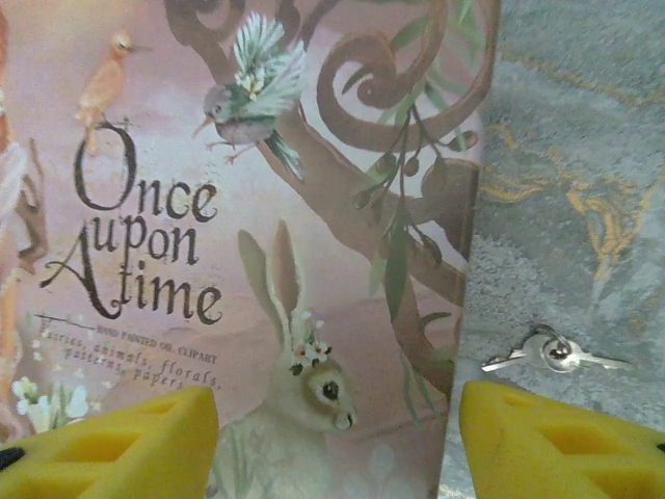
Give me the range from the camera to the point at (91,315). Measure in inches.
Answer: Looks like 5 inches.
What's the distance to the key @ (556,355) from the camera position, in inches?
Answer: Maybe 6 inches.
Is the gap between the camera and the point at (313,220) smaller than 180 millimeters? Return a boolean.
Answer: true
